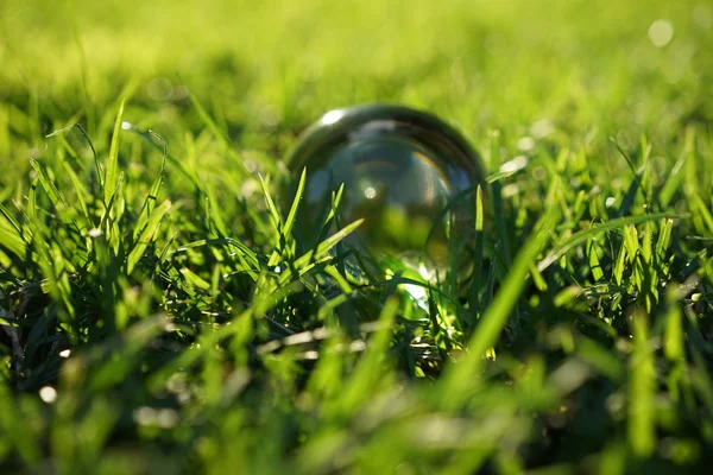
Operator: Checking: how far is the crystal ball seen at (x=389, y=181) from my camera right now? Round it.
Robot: 44 centimeters
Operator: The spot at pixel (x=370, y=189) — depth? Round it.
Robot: 44 centimeters
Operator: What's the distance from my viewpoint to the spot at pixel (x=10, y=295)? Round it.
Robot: 40 centimeters
